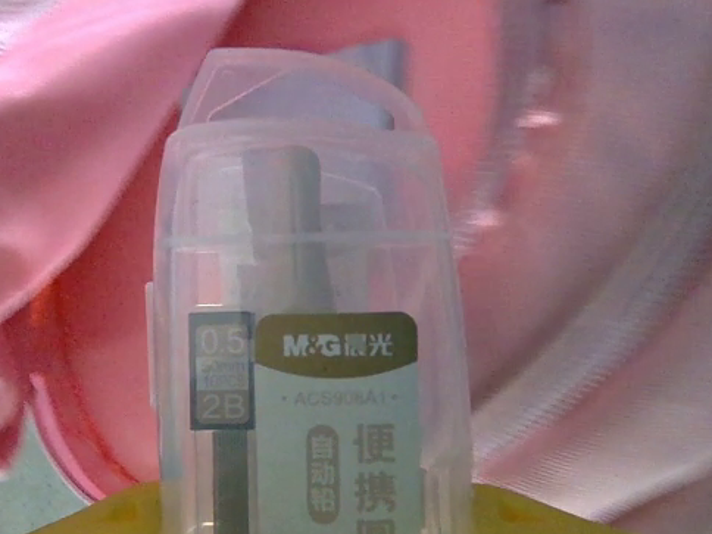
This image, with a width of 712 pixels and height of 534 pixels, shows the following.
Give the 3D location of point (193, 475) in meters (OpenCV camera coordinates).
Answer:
(-0.022, 0.028, 0.074)

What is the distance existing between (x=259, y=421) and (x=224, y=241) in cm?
2.6

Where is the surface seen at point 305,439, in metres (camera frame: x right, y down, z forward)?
(-0.007, 0.023, 0.074)

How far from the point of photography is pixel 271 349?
7.5cm

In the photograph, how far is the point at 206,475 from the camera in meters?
0.074

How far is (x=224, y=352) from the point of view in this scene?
0.077 m

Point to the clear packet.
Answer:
(305,241)

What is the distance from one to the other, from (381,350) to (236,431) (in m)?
0.022

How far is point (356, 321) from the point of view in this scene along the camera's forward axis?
0.076 meters

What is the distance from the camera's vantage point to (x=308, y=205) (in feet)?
0.273

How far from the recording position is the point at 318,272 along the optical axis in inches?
3.21

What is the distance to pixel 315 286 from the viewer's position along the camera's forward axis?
0.265 ft

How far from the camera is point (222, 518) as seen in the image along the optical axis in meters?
0.072
